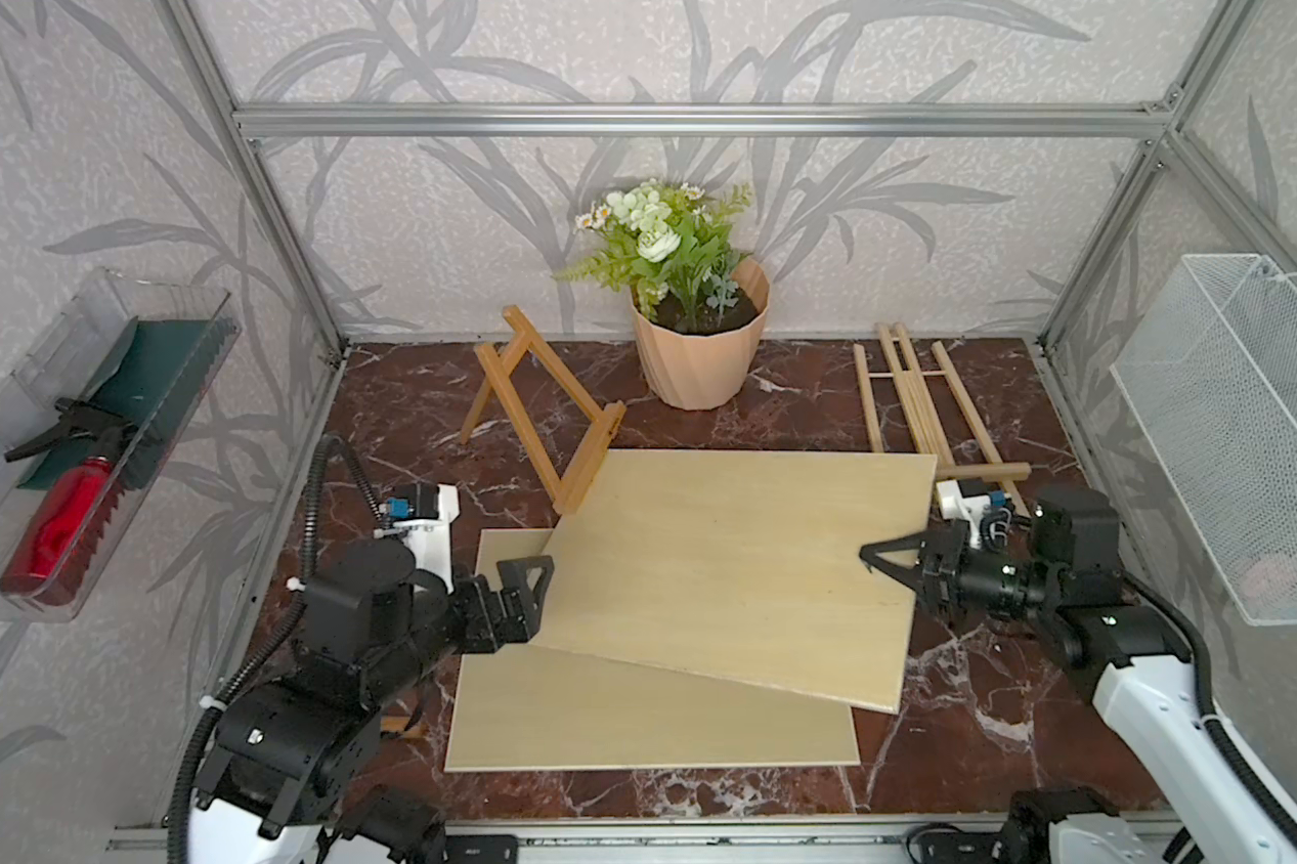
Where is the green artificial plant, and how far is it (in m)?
(667, 243), 0.922 m
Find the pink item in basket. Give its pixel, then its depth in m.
(1263, 575), 0.727 m
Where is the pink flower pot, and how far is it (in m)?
(700, 353), 1.013 m
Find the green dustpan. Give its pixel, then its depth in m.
(166, 375), 0.694 m
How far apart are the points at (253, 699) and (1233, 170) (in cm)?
112.2
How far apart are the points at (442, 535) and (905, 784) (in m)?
0.565
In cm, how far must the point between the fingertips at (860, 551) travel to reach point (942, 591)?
9.5
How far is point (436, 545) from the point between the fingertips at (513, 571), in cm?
10.9
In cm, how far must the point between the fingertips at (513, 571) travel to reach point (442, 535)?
11.0
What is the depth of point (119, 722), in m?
0.794
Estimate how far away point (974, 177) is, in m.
1.057
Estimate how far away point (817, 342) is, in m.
1.227
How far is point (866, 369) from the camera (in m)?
1.184
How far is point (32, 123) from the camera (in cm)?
68.4
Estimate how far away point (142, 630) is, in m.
0.831
